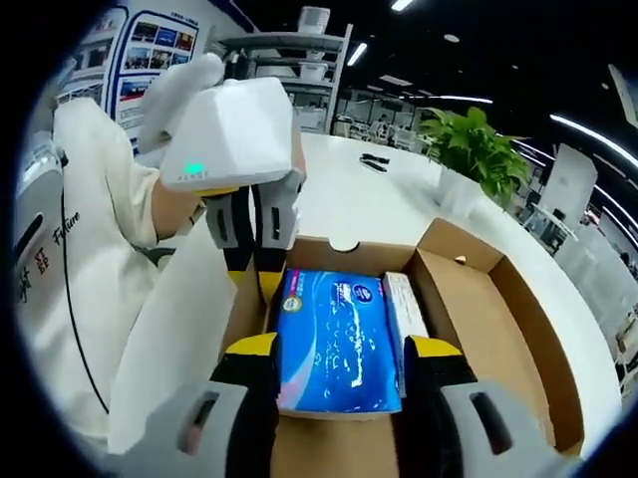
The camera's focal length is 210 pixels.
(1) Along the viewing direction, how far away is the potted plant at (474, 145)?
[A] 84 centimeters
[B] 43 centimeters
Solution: B
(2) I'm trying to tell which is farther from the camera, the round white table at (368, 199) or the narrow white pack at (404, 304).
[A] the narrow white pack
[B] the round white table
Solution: B
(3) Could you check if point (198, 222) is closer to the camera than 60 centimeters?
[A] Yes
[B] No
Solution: A
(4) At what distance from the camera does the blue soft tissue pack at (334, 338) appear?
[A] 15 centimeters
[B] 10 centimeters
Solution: A
